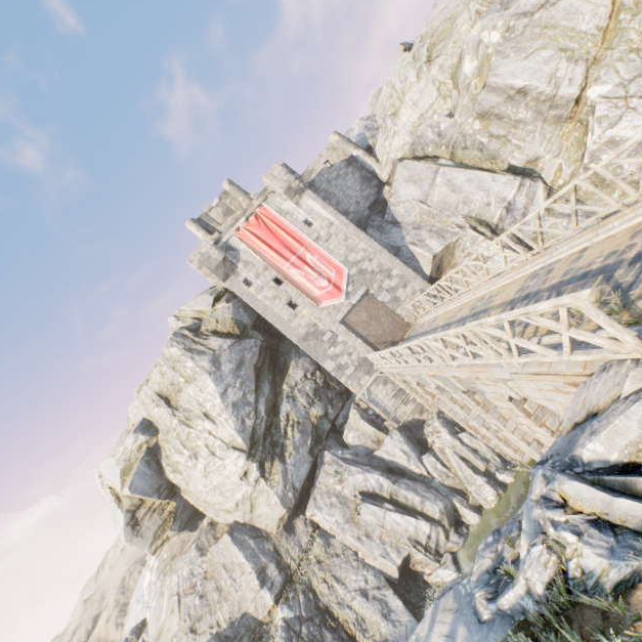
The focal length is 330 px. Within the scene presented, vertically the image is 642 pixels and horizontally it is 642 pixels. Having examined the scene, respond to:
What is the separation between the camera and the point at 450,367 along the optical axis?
9466 mm

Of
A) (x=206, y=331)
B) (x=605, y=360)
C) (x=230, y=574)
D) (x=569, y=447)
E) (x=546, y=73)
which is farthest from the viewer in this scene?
(x=206, y=331)

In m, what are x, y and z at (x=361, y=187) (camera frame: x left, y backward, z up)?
(-3.35, -26.83, 10.91)

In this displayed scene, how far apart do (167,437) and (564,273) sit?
25.2 meters

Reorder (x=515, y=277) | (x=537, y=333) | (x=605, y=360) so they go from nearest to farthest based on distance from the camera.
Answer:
(x=605, y=360) → (x=537, y=333) → (x=515, y=277)

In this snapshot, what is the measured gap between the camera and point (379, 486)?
739 inches

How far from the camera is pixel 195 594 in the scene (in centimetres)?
2026

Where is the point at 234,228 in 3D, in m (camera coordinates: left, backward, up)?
(6.03, -23.06, 6.48)

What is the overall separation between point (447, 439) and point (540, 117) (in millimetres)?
19011

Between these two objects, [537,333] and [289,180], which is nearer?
[537,333]

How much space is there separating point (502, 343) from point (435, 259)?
16201mm

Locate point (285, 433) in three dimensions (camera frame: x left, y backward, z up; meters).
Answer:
(2.33, -21.26, -7.30)

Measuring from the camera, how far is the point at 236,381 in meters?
21.9

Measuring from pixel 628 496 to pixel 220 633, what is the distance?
2335 cm

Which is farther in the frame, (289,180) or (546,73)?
(289,180)

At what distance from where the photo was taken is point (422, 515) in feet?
57.8

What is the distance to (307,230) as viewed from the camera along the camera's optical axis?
76.0 feet

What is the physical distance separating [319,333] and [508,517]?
46.0 ft

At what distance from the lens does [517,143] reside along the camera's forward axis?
20.0 m

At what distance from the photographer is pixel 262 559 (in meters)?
19.4

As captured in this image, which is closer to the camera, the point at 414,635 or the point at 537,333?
the point at 414,635

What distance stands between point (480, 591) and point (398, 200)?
81.2 feet

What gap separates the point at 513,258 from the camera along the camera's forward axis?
65.7 ft
